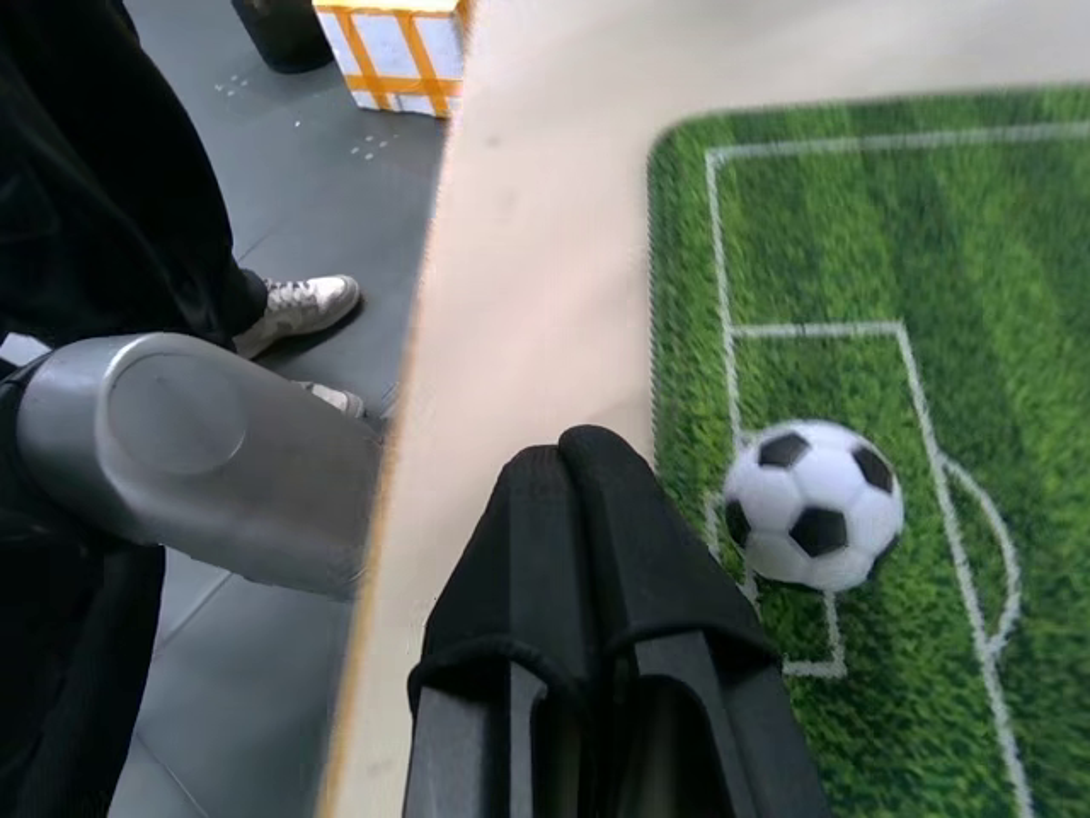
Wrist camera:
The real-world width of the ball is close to 2.3 centimetres.
